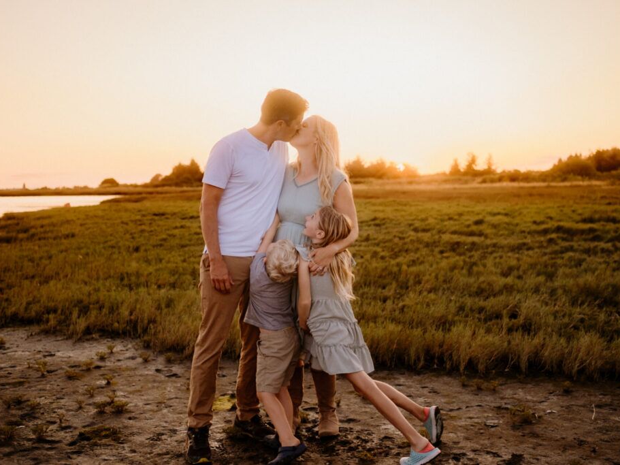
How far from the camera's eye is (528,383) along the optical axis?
546 cm

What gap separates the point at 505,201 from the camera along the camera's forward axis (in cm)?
2891

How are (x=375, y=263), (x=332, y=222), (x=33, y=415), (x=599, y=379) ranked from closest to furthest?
(x=332, y=222)
(x=33, y=415)
(x=599, y=379)
(x=375, y=263)

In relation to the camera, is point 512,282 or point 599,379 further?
point 512,282

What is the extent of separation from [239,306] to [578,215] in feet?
62.3

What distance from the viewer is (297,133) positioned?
13.2 feet

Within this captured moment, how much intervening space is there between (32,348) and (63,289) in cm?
338

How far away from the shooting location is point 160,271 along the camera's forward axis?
1240cm

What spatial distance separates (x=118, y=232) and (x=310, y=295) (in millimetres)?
18993

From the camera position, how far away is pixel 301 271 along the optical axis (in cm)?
374

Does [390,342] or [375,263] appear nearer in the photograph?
[390,342]

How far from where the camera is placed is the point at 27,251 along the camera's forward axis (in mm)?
14957

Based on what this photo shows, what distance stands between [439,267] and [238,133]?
9.33 m

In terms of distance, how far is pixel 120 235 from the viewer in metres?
19.8

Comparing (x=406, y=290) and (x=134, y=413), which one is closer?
(x=134, y=413)

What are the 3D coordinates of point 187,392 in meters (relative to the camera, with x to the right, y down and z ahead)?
(-1.30, 1.70, 5.25)

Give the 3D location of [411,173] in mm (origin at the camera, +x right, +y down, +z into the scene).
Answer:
(15872, -9152, 76467)

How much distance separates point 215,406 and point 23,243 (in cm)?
1500

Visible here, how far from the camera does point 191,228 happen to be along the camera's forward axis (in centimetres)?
2238

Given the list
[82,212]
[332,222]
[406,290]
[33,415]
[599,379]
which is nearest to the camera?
[332,222]

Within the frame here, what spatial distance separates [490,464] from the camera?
3675mm

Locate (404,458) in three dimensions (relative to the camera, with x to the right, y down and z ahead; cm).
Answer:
(70, 168, 363)

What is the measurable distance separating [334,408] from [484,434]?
1322 millimetres
